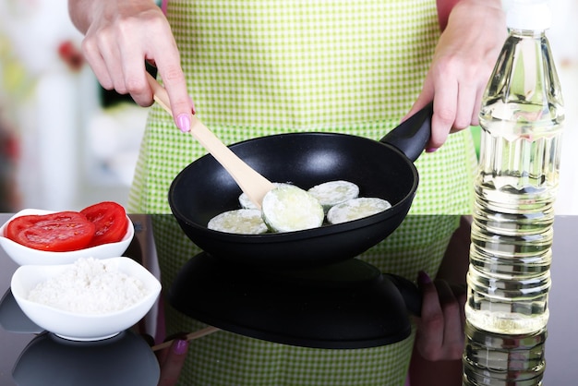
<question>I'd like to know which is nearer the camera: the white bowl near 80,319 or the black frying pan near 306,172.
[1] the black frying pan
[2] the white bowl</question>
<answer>[2]</answer>
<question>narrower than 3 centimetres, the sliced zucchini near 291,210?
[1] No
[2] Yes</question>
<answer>[1]</answer>
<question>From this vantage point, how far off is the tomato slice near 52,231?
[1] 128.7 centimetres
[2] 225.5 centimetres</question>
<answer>[1]</answer>
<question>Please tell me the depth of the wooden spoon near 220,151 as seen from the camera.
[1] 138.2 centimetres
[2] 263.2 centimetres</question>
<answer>[1]</answer>
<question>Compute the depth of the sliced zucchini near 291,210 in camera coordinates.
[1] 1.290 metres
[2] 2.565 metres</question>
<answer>[1]</answer>
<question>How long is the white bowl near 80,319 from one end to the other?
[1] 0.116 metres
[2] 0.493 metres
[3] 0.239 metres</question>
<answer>[1]</answer>
